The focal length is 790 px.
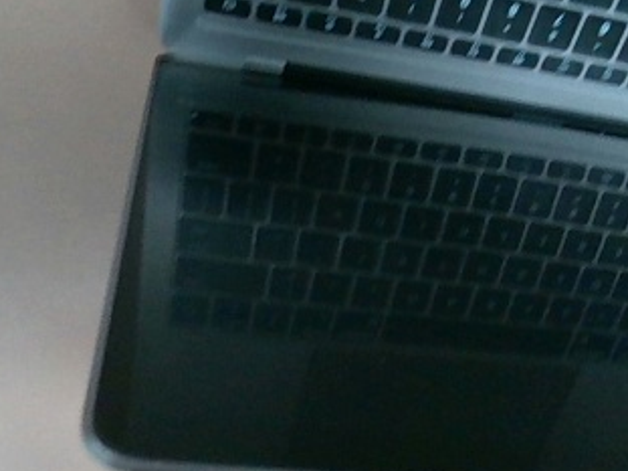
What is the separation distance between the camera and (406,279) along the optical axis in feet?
0.686

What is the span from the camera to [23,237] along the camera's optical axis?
1.106 feet

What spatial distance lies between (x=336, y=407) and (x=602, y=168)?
184 millimetres

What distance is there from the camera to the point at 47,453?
0.414m

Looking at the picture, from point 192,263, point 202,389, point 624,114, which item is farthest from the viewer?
point 624,114

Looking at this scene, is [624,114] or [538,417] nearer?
[538,417]

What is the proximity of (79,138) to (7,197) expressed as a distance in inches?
1.70

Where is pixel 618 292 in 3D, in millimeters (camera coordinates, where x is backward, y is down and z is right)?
(-229, 17, 88)

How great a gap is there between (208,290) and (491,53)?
17.3 centimetres

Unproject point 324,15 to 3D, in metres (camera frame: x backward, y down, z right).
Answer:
(-0.291, -0.080, 0.003)

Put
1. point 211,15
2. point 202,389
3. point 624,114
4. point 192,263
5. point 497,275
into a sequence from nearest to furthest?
point 202,389, point 192,263, point 497,275, point 211,15, point 624,114

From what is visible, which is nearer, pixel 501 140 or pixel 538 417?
pixel 538 417

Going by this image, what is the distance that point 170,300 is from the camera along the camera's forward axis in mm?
179

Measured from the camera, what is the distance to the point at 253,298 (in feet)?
0.616

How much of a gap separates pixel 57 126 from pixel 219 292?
0.518ft

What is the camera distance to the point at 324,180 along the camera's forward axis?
244mm

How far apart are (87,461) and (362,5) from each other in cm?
28.4

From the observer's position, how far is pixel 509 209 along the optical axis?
256mm

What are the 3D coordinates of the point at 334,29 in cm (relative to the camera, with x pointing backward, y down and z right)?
(-29.4, -7.6, 0.7)

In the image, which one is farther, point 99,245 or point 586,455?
point 99,245

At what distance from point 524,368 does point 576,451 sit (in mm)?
26

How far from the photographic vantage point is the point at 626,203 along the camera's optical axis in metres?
0.280

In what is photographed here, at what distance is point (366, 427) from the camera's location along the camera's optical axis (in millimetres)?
161
